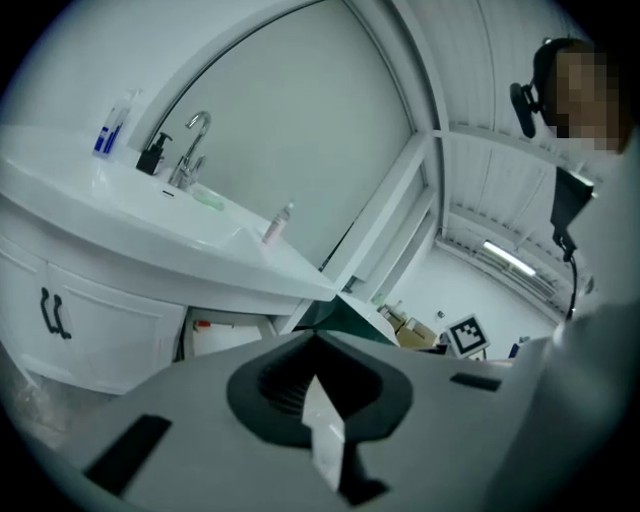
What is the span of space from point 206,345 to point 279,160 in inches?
36.50

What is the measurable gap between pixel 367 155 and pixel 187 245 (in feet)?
4.660

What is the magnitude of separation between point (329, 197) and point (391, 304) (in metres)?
2.870

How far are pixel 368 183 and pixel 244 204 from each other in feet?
3.610

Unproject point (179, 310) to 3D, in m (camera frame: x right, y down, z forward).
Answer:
(-0.270, 0.105, 0.223)

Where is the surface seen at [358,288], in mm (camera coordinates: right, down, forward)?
(573, 483, 2244)

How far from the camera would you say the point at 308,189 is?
3.310ft

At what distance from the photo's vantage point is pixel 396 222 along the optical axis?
1.969 m

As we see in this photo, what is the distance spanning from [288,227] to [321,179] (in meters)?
0.420

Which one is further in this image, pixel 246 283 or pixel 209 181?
pixel 209 181

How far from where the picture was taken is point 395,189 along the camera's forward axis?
4.360ft

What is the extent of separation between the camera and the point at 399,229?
213.4 cm

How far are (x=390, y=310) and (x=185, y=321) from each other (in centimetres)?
287.5

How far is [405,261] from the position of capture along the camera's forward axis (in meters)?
2.698

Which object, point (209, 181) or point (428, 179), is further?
point (428, 179)

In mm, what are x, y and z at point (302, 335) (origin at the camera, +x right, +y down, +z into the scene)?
(-12, 55, 99)

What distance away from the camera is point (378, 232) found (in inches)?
58.03

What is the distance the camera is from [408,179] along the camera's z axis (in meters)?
1.393

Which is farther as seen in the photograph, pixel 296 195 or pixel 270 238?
pixel 296 195

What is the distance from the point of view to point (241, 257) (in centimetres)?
23.6

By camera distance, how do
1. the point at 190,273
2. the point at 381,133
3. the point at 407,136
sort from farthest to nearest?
the point at 407,136, the point at 381,133, the point at 190,273

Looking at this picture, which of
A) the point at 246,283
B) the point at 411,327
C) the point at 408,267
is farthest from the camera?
the point at 408,267

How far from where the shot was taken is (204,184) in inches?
24.39
